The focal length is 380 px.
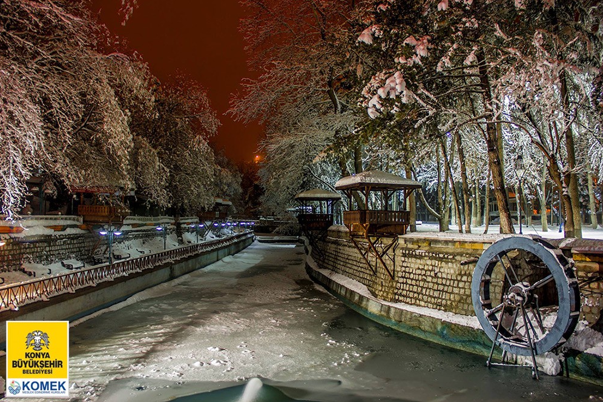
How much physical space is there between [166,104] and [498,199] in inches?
700

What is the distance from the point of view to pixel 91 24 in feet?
36.7

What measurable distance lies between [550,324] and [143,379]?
29.2 feet

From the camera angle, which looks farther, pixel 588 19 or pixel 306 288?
pixel 306 288

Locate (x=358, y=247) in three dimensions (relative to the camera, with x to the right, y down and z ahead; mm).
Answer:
(2169, 1765, 14216)

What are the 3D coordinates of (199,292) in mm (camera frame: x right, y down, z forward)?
(-4669, 4183, 17169)

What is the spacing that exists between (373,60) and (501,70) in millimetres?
3681

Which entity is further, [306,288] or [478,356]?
[306,288]

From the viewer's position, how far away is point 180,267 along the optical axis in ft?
67.7

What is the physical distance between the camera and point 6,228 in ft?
42.4

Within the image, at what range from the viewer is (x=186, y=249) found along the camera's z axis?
2265 cm

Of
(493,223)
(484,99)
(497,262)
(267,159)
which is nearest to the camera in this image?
(497,262)

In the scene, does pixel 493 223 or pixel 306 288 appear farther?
pixel 493 223

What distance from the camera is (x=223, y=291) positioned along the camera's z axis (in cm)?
1758

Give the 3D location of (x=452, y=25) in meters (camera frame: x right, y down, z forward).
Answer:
(3.83, -4.45, 9.50)

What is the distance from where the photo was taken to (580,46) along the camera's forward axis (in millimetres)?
9109

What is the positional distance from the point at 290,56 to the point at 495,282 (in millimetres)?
13067

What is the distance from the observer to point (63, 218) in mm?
16485

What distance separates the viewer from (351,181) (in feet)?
46.1

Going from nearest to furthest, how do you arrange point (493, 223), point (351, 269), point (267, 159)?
point (351, 269), point (267, 159), point (493, 223)

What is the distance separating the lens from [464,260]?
33.9 feet

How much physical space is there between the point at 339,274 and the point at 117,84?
40.6 ft

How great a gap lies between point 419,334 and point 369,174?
18.6 ft
